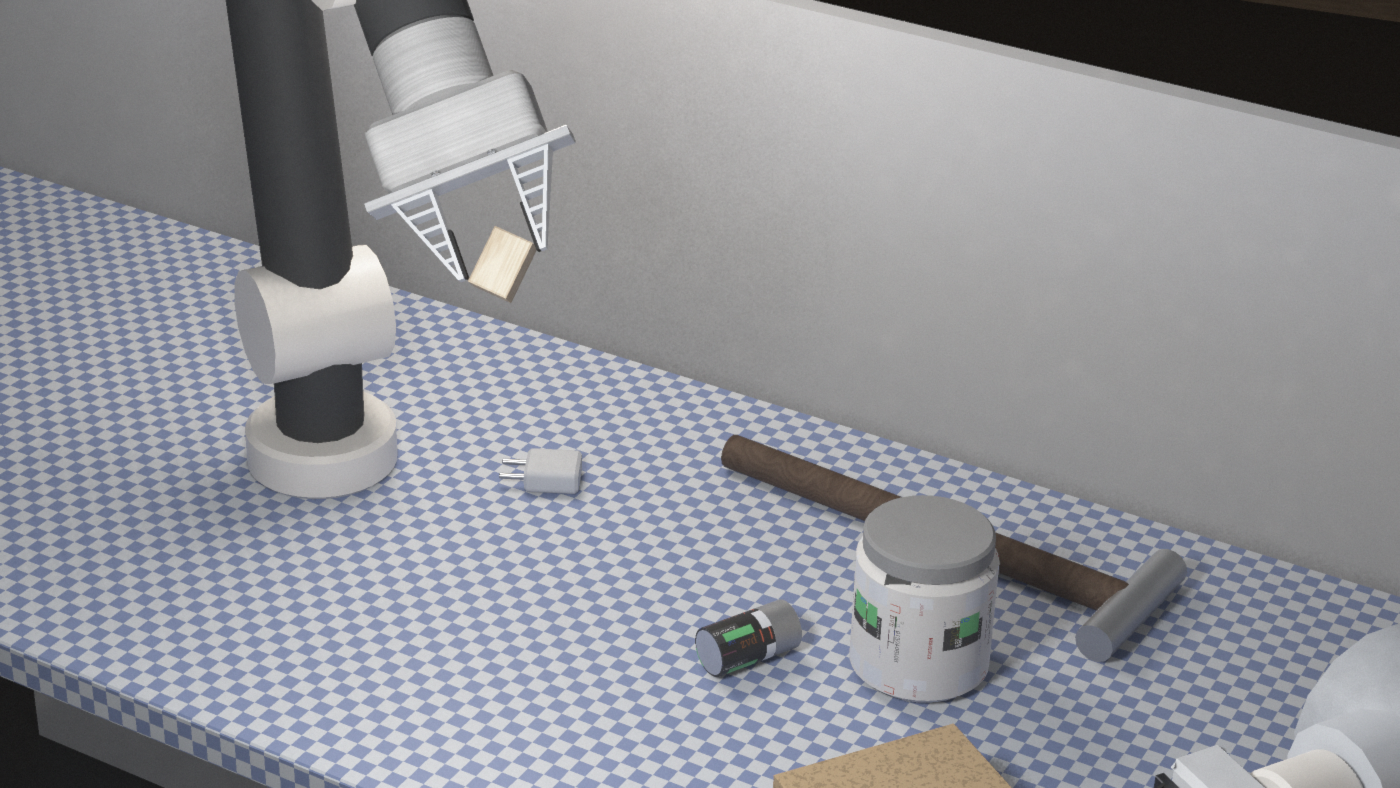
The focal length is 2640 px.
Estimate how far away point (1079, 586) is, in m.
1.742
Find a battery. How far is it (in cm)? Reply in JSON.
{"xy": [748, 638], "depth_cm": 166.8}
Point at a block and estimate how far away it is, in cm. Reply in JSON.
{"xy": [502, 264], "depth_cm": 148.1}
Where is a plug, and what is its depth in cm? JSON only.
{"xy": [548, 471], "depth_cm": 184.9}
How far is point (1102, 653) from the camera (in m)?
1.696
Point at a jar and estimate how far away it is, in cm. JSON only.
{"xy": [924, 598], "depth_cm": 161.2}
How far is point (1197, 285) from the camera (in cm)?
201.4
